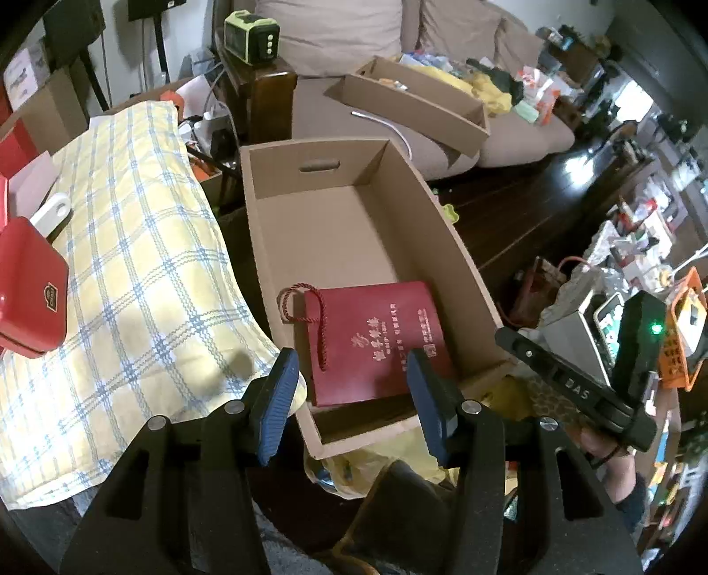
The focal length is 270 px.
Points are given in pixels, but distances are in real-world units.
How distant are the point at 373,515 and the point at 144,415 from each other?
343 mm

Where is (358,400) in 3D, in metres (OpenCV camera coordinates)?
(0.008, 0.129, 0.287)

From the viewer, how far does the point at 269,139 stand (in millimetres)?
416

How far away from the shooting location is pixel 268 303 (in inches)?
9.44

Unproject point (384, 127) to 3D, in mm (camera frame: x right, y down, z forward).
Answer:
(78, -371, 562)

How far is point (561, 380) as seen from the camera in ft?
0.458

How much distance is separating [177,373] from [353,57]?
0.891 metres

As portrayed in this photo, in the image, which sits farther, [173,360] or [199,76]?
[199,76]

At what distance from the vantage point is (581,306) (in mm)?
343

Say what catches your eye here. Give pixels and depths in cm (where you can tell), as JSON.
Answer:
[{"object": "red tin", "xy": [27, 288]}, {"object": "open cardboard box", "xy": [354, 230], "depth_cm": 43.5}, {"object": "shallow cardboard tray", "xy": [412, 102], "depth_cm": 51.5}]

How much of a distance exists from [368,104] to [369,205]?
312 millimetres

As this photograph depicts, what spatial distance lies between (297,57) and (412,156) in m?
0.444

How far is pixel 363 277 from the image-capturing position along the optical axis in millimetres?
398

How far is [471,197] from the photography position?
3.721 ft

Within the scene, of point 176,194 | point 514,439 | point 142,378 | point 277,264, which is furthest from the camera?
point 277,264

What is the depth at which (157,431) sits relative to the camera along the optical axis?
0.058 m

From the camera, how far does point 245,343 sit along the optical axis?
17.1 cm

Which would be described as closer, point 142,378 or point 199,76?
point 142,378
